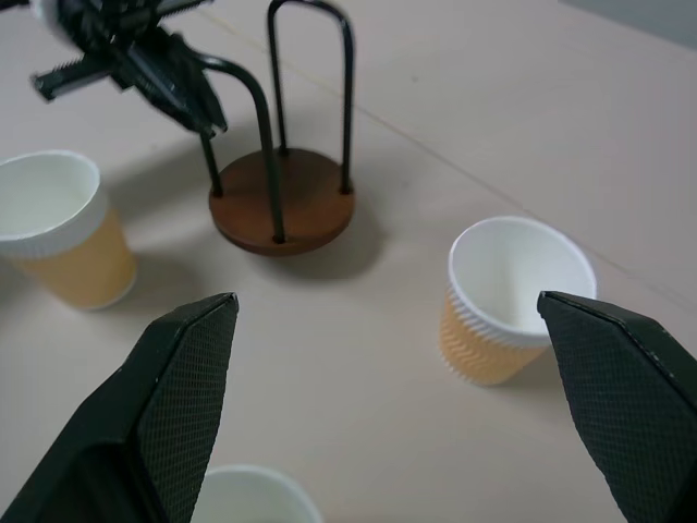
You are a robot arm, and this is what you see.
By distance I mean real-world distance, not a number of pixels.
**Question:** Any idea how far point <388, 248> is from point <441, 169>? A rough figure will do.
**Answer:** Approximately 4 inches.

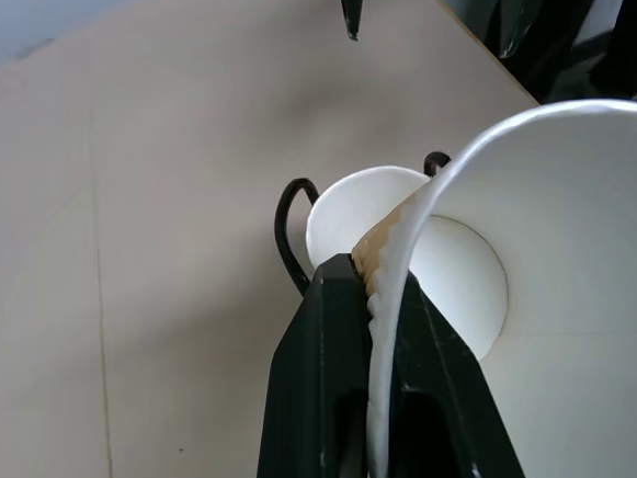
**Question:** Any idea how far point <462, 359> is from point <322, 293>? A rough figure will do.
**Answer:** Approximately 1 inch.

